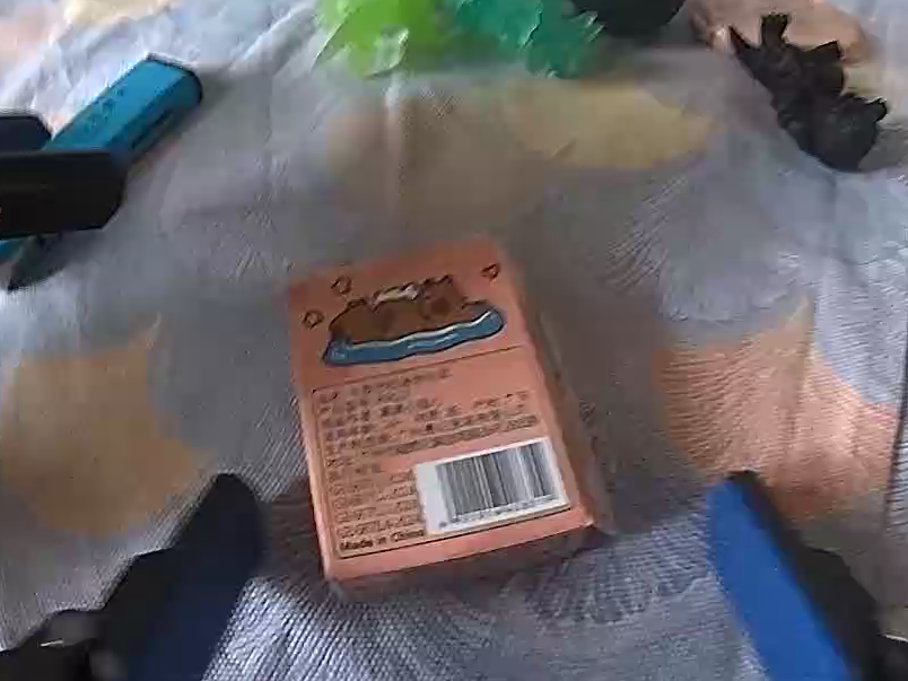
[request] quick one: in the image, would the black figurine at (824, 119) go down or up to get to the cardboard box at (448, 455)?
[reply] Down.
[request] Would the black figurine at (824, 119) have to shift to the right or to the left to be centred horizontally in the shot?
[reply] Left.
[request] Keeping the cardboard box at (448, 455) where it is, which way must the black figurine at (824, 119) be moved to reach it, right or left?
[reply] Left.
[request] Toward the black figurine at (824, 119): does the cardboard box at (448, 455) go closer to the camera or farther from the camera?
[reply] Farther.
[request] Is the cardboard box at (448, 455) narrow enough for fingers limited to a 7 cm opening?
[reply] Yes.
